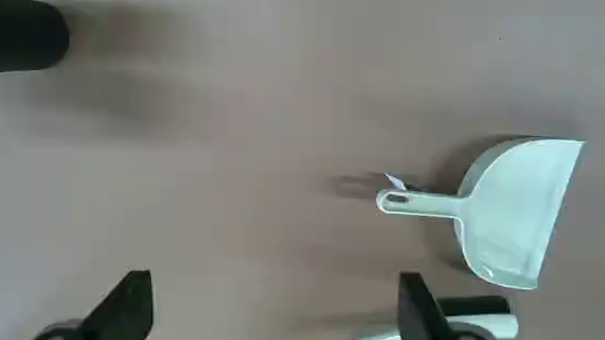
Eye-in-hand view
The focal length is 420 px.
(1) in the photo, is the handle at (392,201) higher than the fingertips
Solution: yes
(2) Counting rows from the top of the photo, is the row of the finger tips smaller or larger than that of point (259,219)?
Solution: larger
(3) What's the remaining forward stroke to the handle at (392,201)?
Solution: 39.6 centimeters
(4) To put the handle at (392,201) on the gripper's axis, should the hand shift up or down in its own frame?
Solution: down
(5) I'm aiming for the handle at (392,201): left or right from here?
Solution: right
